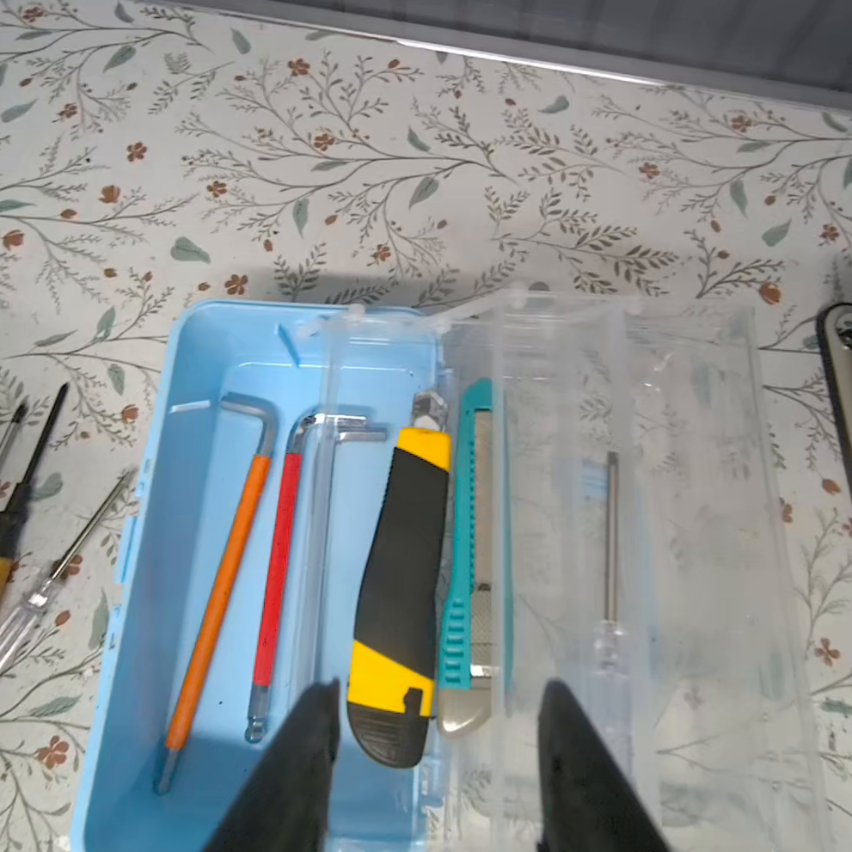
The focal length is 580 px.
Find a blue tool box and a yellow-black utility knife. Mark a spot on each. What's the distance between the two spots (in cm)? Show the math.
Blue tool box: at (126, 775), depth: about 29.0 cm
Yellow-black utility knife: at (403, 590), depth: about 27.0 cm
Offset in the image plane: about 16.8 cm
Depth offset = 29.0 - 27.0 = 2.0 cm
Straight-line distance = sqrt(offset in the image plane^2 + depth offset^2) = sqrt(16.8^2 + 2.0^2) = 16.9 cm
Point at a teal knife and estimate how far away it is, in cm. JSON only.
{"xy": [470, 543], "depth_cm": 28.3}
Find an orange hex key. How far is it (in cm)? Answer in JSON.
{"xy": [215, 596], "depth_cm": 34.3}
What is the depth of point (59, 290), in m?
0.418
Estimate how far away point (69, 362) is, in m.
0.400
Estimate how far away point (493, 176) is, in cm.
45.6
